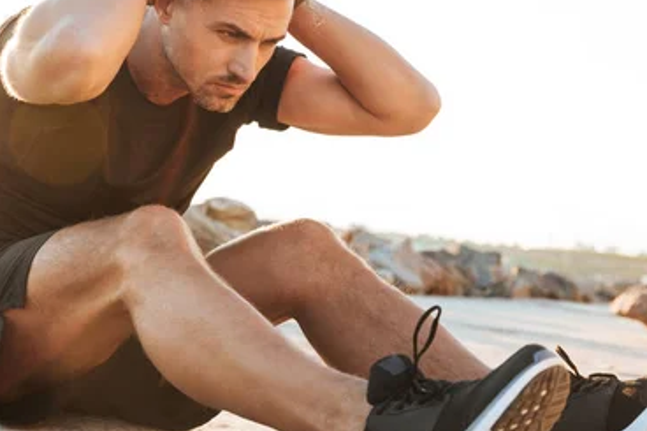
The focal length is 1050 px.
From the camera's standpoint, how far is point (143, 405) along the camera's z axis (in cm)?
201

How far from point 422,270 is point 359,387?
787 centimetres

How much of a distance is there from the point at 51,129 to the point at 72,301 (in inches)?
14.8

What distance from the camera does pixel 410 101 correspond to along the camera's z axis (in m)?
2.33

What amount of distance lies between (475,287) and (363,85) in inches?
314

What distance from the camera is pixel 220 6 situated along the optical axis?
1906 millimetres

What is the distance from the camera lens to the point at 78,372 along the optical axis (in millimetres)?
1932

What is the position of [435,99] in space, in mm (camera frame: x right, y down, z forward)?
(250, -260, 2376)

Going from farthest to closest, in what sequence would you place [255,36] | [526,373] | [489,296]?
[489,296] → [255,36] → [526,373]

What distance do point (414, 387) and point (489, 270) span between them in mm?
9220

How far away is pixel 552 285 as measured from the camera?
1164cm

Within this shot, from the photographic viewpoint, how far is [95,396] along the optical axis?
2041mm

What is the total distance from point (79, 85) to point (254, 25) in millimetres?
353

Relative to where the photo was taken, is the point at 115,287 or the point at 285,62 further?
the point at 285,62

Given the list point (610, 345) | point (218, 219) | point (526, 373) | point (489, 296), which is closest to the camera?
point (526, 373)

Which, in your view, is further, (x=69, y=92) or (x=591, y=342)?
(x=591, y=342)

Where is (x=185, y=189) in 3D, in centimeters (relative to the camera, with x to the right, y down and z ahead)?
(-29, -6, 221)

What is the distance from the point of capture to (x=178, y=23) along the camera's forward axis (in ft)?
6.41

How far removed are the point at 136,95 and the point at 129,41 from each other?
0.76 ft

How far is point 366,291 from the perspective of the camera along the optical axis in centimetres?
195

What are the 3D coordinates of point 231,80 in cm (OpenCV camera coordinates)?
(-17, -25, 194)

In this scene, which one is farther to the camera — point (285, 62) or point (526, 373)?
point (285, 62)

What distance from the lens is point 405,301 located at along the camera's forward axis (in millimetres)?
1913
